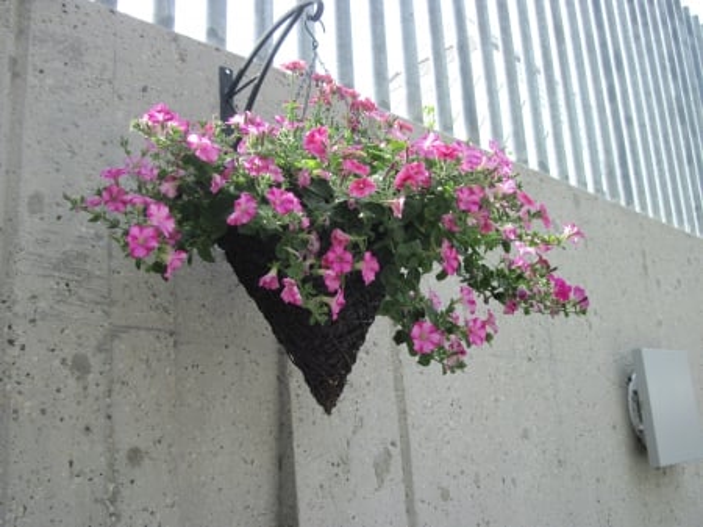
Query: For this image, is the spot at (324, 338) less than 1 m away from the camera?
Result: no
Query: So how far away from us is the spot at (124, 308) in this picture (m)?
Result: 2.32 m
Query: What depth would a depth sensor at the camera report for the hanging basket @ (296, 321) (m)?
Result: 2.19 m
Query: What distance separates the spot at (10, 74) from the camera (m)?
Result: 2.27 m
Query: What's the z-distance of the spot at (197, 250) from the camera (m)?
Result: 2.13 m
